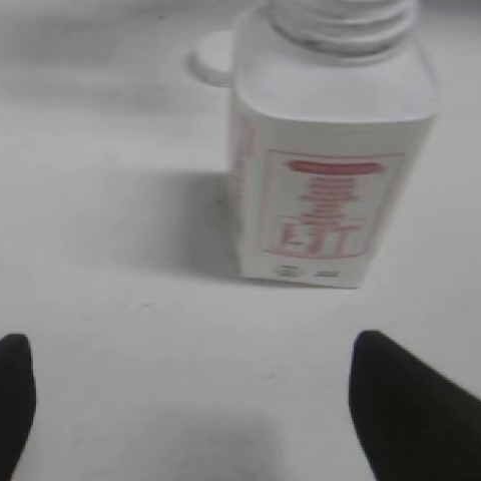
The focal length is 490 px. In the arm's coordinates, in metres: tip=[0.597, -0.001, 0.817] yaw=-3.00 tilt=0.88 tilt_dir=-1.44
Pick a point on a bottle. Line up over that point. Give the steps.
Bottle: pixel (335, 95)
Where the gripper would land: (184, 412)
Gap right in the picture ≈ 0.041 m
Gap up in the picture ≈ 0.074 m
Picture right, in the arm's axes = (cos(yaw), sin(yaw)) = (cos(-3.00), sin(-3.00)) = (-0.990, -0.141)
Picture up, in the arm's axes = (-sin(yaw), cos(yaw)) = (0.141, -0.990)
Move = gap right × picture right + gap up × picture up = 0.041 × (-0.990, -0.141) + 0.074 × (0.141, -0.990) = (-0.030, -0.079) m
Goal = tip + move = (0.597, -0.001) + (-0.030, -0.079) = (0.567, -0.080) m
Length of the move = √((-0.030)² + (-0.079)²) = 0.085 m
Lined up before the move (within 0.02 m)? 0.085 ≥ 0.02, so no
